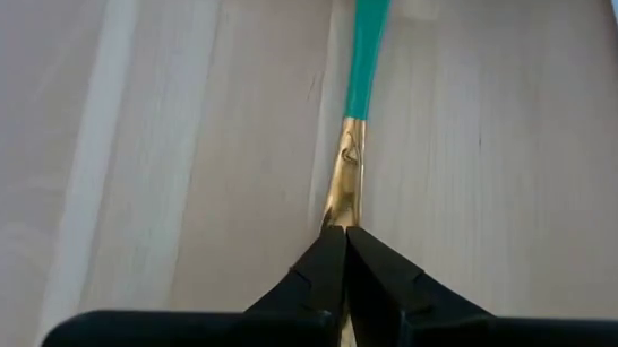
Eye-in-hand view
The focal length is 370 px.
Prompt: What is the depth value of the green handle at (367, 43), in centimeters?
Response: approximately 14.5 cm

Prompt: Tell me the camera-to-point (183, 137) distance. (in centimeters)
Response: approximately 14.0 cm

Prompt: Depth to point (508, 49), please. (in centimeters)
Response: approximately 15.8 cm

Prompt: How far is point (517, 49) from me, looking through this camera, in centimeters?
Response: approximately 15.8 cm

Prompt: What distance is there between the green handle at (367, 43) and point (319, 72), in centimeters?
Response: approximately 2.2 cm

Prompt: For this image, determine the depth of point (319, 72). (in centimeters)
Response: approximately 14.9 cm

